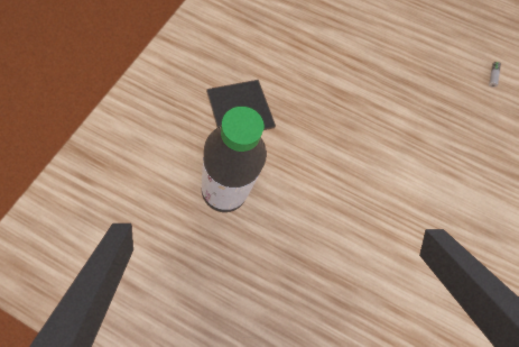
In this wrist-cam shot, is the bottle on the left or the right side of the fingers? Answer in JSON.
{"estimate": "left"}

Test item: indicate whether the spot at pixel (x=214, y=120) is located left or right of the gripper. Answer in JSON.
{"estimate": "left"}

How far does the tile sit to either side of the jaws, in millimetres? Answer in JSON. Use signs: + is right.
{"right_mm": -4}

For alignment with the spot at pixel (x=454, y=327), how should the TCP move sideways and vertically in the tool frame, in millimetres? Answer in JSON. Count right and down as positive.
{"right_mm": 213, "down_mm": 227}

